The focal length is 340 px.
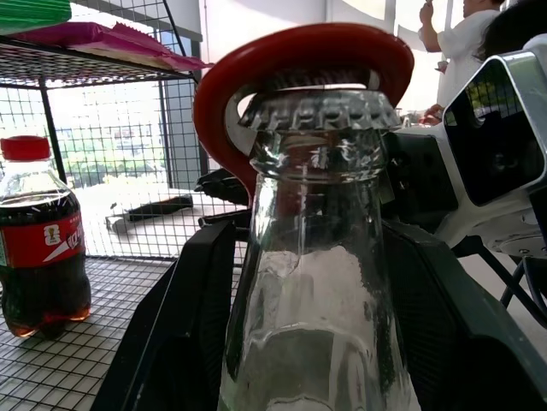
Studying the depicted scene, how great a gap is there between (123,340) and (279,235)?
4.0 centimetres

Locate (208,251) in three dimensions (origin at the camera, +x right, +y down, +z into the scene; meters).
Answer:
(-0.016, 0.010, 0.080)

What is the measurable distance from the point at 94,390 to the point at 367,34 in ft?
0.85

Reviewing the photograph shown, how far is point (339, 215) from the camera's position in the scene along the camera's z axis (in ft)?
0.26

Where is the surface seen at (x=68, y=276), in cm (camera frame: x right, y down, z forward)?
(-16.9, 5.7, 27.5)

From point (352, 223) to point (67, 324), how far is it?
314 millimetres

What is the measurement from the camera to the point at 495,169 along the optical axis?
12.0cm

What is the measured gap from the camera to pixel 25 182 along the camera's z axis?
0.25 m

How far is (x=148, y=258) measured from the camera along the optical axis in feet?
1.35

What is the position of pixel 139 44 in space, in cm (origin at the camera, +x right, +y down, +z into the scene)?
(-9.0, -10.9, 22.4)

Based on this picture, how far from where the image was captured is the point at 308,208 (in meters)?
0.08

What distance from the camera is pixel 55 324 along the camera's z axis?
0.928ft

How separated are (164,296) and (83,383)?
0.22 metres

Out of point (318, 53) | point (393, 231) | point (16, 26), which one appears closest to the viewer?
point (318, 53)

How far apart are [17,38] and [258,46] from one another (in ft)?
0.59

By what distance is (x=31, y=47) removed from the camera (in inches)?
7.03

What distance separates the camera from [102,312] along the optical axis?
311 mm

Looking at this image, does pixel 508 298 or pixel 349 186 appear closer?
pixel 349 186

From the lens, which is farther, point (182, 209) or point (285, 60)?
point (182, 209)

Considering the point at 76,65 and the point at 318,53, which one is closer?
the point at 318,53

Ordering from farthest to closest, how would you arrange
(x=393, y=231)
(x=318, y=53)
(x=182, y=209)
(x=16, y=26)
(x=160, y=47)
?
(x=182, y=209) > (x=160, y=47) > (x=16, y=26) > (x=393, y=231) > (x=318, y=53)

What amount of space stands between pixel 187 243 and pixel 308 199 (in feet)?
0.10

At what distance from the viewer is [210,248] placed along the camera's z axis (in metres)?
0.08
